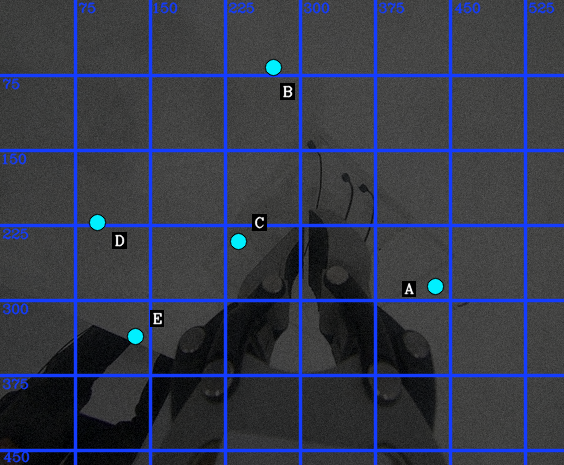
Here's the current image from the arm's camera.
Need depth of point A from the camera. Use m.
0.153 metres or so.
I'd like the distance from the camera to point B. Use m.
Close to 0.110 metres.
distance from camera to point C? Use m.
Depth: 0.160 metres.
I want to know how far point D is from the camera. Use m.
Approximately 0.168 metres.
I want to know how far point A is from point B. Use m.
Just about 0.177 metres.
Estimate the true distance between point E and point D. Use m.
My estimate is 0.114 metres.
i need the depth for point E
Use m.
The camera is 0.219 metres from point E.
